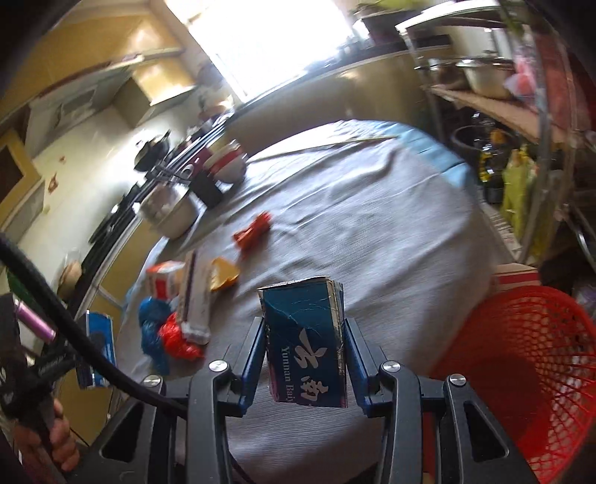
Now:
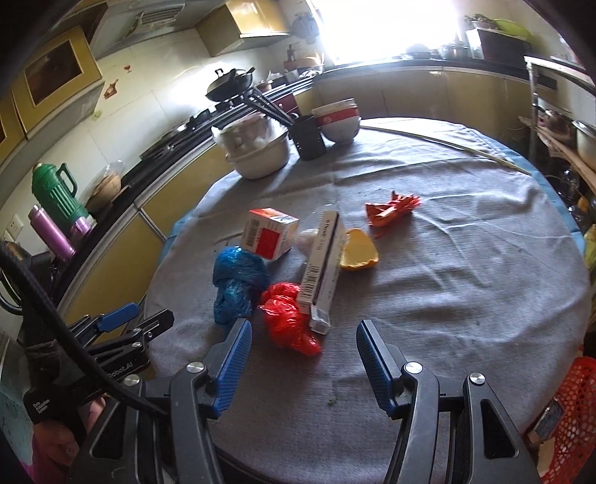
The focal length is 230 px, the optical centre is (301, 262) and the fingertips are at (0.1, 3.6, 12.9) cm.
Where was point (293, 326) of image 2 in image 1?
[174, 340]
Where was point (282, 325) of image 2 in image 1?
[168, 342]
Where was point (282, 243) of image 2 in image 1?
[172, 286]
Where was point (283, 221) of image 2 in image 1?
[167, 270]
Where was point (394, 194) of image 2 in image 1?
[257, 217]
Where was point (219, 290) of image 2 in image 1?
[142, 330]
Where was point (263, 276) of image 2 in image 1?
[166, 312]
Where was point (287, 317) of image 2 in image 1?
[169, 335]
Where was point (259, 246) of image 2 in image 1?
[158, 292]
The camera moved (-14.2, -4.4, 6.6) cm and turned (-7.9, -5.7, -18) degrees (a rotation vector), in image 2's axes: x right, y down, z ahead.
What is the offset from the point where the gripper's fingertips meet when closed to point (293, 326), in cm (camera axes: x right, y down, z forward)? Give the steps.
Same point in image 1: (174, 340)
Lens distortion: too large to triangulate
Depth ≈ 20.0 cm
Right of the camera ≈ -0.8 cm
Down from the camera ≈ 5.7 cm
Offset = (right, down, depth) − fingertips = (-0.8, 5.7, 20.0) − (0.1, 3.6, 12.9) = (-0.9, 2.1, 7.1) cm
Between the fingers? no
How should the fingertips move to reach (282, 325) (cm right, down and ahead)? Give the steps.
Same point in image 1: (168, 342)
Lens distortion: too large to triangulate
Depth ≈ 20.1 cm
Right of the camera ≈ -1.8 cm
Down from the camera ≈ 5.7 cm
Offset = (right, down, depth) − fingertips = (-1.8, 5.7, 20.1) − (0.1, 3.6, 12.9) = (-1.9, 2.1, 7.2) cm
Between the fingers? no
